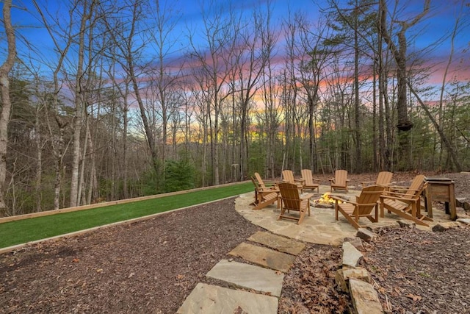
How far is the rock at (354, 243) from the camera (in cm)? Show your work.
Opposite edges: (344, 238), (364, 249)
Real size: about 33.0 cm
Size in the image = sqrt((364 - 344)^2 + (249 - 238)^2) = 23 px
Focal length: about 200 px
Distance = focal length * real size / size in the image = 200 * 33.0 / 23 = 287.0 cm
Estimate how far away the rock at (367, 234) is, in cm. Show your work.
Opposite edges: (357, 230), (375, 239)
Real size: about 31.6 cm
Size in the image = sqrt((375 - 357)^2 + (239 - 230)^2) = 20 px
Distance = focal length * real size / size in the image = 200 * 31.6 / 20 = 316.0 cm
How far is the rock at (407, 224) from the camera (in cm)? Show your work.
Opposite edges: (397, 222), (415, 224)
Real size: about 33.1 cm
Size in the image = sqrt((415 - 397)^2 + (224 - 222)^2) = 18 px
Distance = focal length * real size / size in the image = 200 * 33.1 / 18 = 367.8 cm
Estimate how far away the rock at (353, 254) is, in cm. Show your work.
Opposite edges: (349, 242), (349, 266)
Real size: about 28.2 cm
Size in the image = 266 - 242 = 24 px
Distance = focal length * real size / size in the image = 200 * 28.2 / 24 = 235.0 cm
